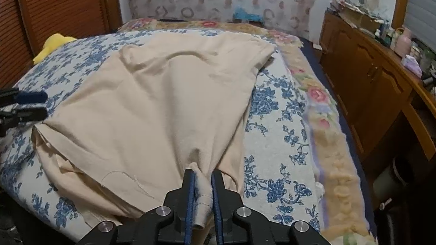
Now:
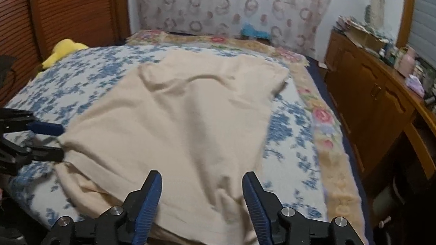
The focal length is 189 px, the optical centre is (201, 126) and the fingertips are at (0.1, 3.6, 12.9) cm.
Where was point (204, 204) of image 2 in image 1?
[176, 179]
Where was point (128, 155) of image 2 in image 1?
[105, 134]
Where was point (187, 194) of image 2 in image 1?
[160, 170]
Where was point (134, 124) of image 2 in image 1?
[114, 105]
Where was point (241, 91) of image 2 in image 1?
[223, 66]
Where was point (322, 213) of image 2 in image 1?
[313, 191]
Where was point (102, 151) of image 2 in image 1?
[81, 132]
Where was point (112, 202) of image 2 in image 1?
[88, 182]
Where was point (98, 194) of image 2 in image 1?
[75, 174]
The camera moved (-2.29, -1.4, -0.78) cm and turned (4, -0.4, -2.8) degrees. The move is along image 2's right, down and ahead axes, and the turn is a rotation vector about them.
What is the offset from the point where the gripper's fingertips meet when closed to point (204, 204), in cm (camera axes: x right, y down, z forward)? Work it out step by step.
In image 1: (176, 179)
Lens distortion: small
Corrected for the turn = (176, 179) rotated by (-4, 0.4, 2.8) degrees = (174, 192)
Parallax in x = 174 - 204 = -30 px
Pixels from centre = 174 - 201 = -27 px
Depth = (focal length × move right - pixels from centre × move ahead) / parallax = (189 × (-2.29) - (-27) × (-0.78)) / (-30) = (-432.81 - 21.06) / (-30) = -453.87 / (-30) = 15.1 cm
Right of the camera ≈ 0.2 cm
Down from the camera ≈ 6.6 cm
Offset = (right, down, depth) - fingertips = (0.2, 6.6, 15.1) - (0.1, 3.6, 12.9) = (0.1, 3.0, 2.2) cm
Is that point where the fingertips would close? no
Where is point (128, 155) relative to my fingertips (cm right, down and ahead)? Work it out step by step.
In image 1: (105, 134)
Lens distortion: too large to triangulate
Depth ≈ 18.7 cm
Right of the camera ≈ -7.7 cm
Down from the camera ≈ 3.0 cm
Offset = (right, down, depth) - fingertips = (-7.7, 3.0, 18.7) - (0.1, 3.6, 12.9) = (-7.8, -0.6, 5.8) cm
Is that point where the fingertips would close? no
